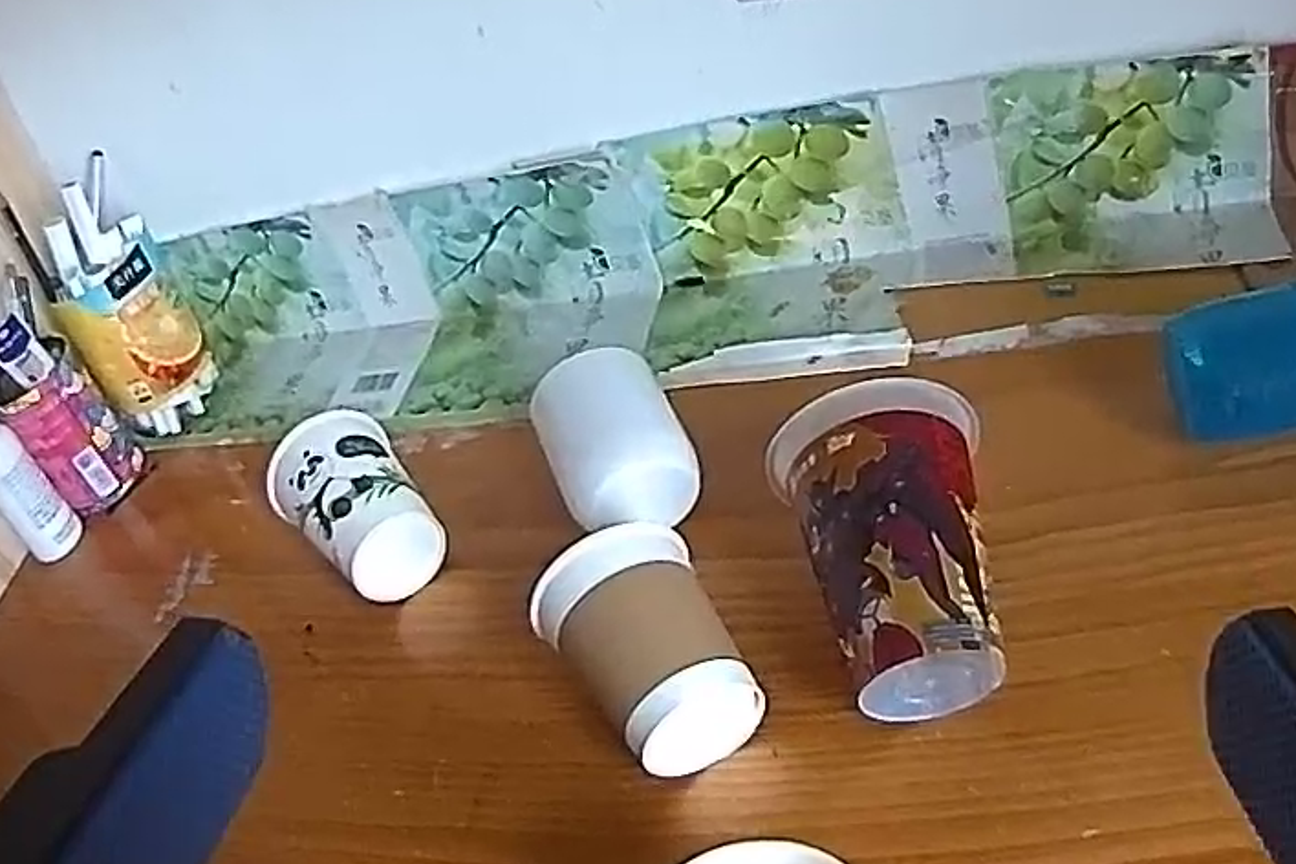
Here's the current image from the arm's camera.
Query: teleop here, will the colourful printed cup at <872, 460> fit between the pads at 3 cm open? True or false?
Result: False.
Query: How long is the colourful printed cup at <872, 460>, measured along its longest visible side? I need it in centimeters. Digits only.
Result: 13.2
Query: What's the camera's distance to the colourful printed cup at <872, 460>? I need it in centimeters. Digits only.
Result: 42.4
